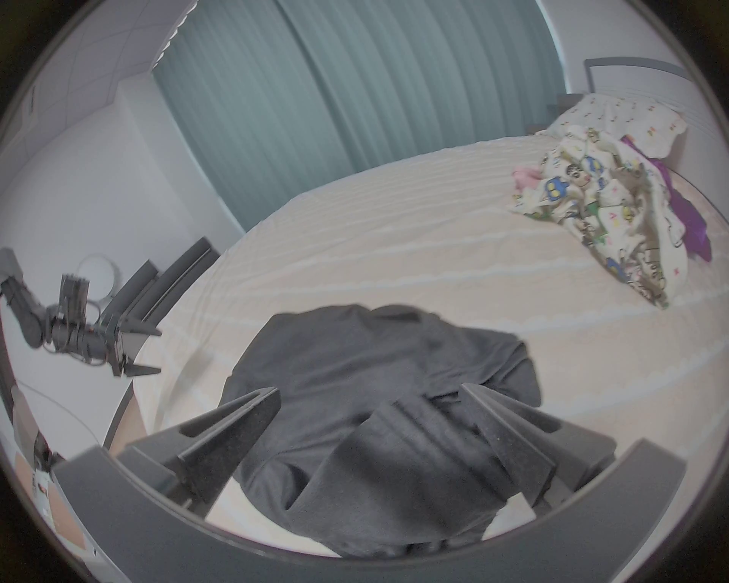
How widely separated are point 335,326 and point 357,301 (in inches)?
2.23

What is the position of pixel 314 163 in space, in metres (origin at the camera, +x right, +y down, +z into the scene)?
(-0.411, -1.067, 1.438)

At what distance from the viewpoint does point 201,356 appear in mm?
311

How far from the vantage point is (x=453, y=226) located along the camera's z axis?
0.298 metres

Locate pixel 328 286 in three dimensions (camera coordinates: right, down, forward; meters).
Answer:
(-0.055, -0.008, 0.308)

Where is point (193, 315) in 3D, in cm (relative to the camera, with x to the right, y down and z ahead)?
(-52.0, 7.1, 48.1)

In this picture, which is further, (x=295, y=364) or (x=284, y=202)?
(x=284, y=202)

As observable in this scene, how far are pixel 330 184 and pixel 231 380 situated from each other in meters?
1.230

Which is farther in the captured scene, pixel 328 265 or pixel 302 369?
pixel 328 265

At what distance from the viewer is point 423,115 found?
38.63 inches

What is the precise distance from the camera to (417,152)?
1.179 m

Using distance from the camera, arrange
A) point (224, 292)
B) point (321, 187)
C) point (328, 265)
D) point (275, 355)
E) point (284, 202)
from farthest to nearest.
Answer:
point (284, 202) > point (321, 187) > point (224, 292) > point (328, 265) > point (275, 355)

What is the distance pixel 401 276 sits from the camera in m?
0.260

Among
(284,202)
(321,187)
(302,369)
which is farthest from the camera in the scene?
(284,202)

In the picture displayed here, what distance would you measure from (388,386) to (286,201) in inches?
81.69

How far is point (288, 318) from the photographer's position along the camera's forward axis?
0.268 metres

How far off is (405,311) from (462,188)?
38.4 cm

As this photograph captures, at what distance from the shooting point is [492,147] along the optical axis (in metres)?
0.628

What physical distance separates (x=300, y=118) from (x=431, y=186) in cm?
142.5

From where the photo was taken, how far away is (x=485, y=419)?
65mm

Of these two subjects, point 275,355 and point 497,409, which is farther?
point 275,355

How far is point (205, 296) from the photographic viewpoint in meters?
0.552

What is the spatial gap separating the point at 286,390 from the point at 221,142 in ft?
7.937
